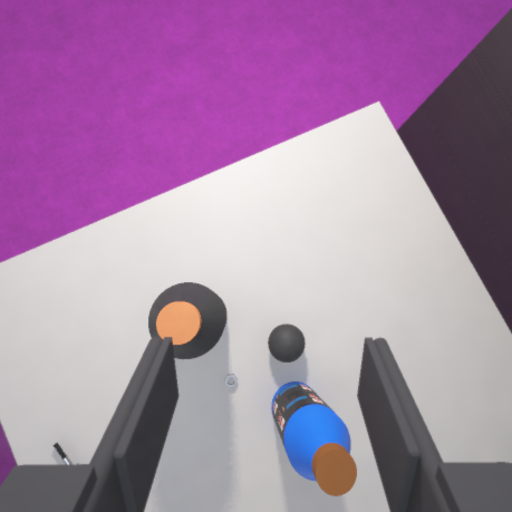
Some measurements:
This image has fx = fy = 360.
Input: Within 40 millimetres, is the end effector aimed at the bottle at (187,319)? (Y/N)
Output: N
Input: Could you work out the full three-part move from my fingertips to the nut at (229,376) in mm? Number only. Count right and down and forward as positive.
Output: [-48, 219, 228]
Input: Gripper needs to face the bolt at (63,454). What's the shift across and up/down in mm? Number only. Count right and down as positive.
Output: [-218, 268]
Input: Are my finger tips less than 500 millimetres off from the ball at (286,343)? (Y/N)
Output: Y
